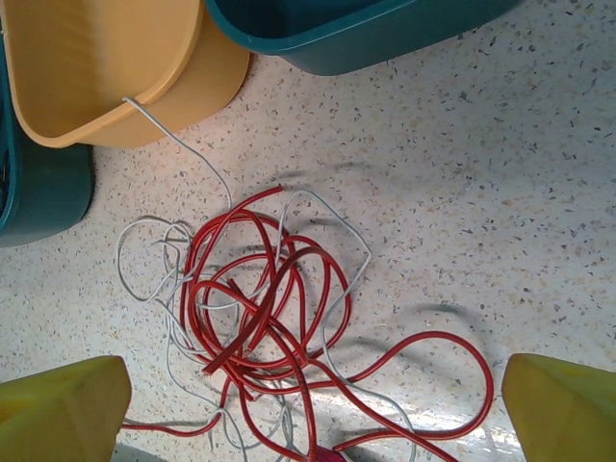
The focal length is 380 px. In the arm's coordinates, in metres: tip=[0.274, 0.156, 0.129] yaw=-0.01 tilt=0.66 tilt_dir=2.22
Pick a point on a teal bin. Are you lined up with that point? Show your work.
Teal bin: pixel (330, 38)
Where the gripper would land if lowered vertically: (409, 309)
Gap right in the image ≈ -0.016 m
Gap up in the image ≈ 0.117 m
Image right, in the arm's axes = (cos(yaw), sin(yaw)) = (cos(-0.01), sin(-0.01)) = (1.000, -0.010)
Image up, in the arm's axes = (-sin(yaw), cos(yaw)) = (0.010, 1.000)
Move = gap right × image right + gap up × image up = -0.016 × (1.000, -0.010) + 0.117 × (0.010, 1.000) = (-0.015, 0.117) m
Target = tip + move = (0.274, 0.156) + (-0.015, 0.117) = (0.259, 0.273) m
Distance to move = √((-0.015)² + 0.117²) = 0.118 m
Lined up (within 0.02 m)? 0.118 ≥ 0.02, so no
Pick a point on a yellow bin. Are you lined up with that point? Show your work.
Yellow bin: pixel (80, 55)
Where the gripper would land if lowered vertically: (409, 309)
Gap right in the image ≈ -0.242 m
Gap up in the image ≈ 0.185 m
Image right, in the arm's axes = (cos(yaw), sin(yaw)) = (cos(-0.01), sin(-0.01)) = (1.000, -0.010)
Image up, in the arm's axes = (-sin(yaw), cos(yaw)) = (0.010, 1.000)
Move = gap right × image right + gap up × image up = -0.242 × (1.000, -0.010) + 0.185 × (0.010, 1.000) = (-0.240, 0.187) m
Target = tip + move = (0.274, 0.156) + (-0.240, 0.187) = (0.034, 0.343) m
Distance to move = √((-0.240)² + 0.187²) = 0.304 m
Lined up (within 0.02 m)? 0.304 ≥ 0.02, so no
